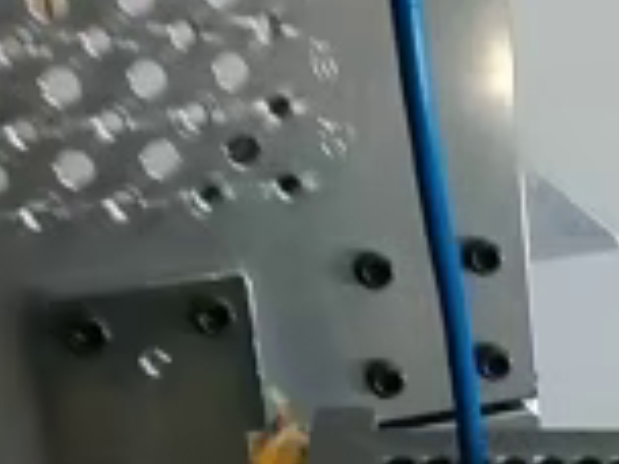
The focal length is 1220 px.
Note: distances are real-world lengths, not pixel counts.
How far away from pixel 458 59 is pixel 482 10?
14mm

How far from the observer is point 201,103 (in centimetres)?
31.3

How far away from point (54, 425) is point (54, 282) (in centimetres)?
3.6

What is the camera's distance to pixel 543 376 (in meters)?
0.363

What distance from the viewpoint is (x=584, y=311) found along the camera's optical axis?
0.359m

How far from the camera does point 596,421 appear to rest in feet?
1.215

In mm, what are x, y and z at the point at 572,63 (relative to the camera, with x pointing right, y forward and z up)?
(74, 343, 48)

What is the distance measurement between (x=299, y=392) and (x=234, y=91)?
0.080 m

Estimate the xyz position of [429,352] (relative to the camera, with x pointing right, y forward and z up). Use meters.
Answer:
(0.032, 0.329, -0.032)

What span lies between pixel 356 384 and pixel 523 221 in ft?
0.206

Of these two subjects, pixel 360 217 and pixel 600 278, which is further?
pixel 600 278

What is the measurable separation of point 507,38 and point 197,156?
0.085m

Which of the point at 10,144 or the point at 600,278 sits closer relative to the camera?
the point at 10,144

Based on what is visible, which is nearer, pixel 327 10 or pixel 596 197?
pixel 327 10

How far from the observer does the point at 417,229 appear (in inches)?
12.75

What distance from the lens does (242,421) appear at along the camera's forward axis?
1.053 ft

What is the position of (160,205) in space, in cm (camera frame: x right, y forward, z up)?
(-3.6, 31.5, 0.6)

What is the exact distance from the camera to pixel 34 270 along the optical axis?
0.314 m

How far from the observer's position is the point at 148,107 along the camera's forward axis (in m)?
0.311

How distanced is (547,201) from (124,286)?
0.118 m

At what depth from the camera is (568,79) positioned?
1.129ft
